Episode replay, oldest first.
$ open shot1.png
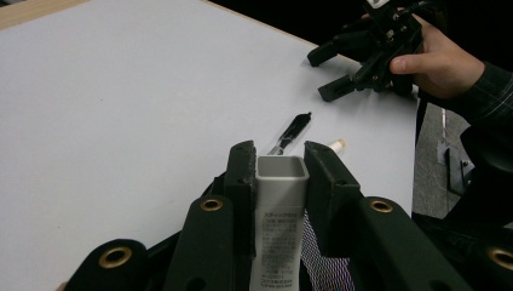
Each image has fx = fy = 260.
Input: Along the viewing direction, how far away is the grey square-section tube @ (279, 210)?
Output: 0.094 metres.
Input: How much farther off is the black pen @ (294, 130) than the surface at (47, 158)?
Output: 0.061 metres.
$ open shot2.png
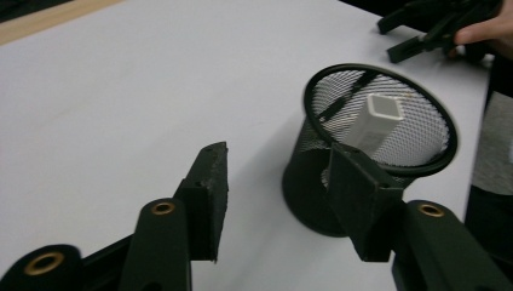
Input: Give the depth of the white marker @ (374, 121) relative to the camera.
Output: 0.157 metres.
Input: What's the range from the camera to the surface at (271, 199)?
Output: 0.219 metres.
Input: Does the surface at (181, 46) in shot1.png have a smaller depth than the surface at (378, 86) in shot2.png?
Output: No.
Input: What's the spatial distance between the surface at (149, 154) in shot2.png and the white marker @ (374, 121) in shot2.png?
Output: 0.185 metres.
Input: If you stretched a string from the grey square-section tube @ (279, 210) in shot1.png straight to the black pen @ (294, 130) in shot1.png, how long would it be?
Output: 0.196 metres.
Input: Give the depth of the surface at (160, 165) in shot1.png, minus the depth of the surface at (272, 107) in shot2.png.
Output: -0.051 metres.
